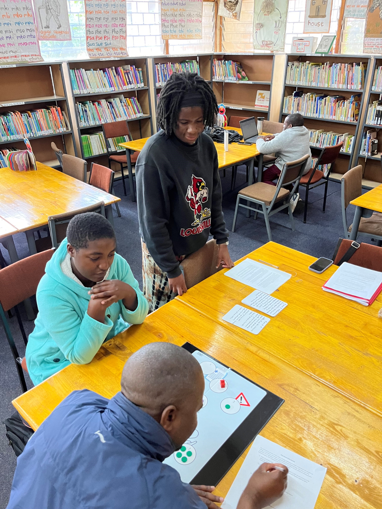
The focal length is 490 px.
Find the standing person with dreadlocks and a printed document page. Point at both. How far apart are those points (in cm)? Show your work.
Standing person with dreadlocks: pixel (178, 188), depth ≈ 221.1 cm
Printed document page: pixel (258, 276), depth ≈ 238.2 cm
Offset in the image plane ≈ 56.0 cm
Depth offset = 238.2 - 221.1 = 17.1 cm
Total distance = sqrt(offset in the image plane^2 + depth offset^2) = sqrt(56.0^2 + 17.1^2) = 58.6 cm
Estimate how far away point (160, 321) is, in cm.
208.3
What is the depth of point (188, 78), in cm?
213.6
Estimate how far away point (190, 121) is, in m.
2.110
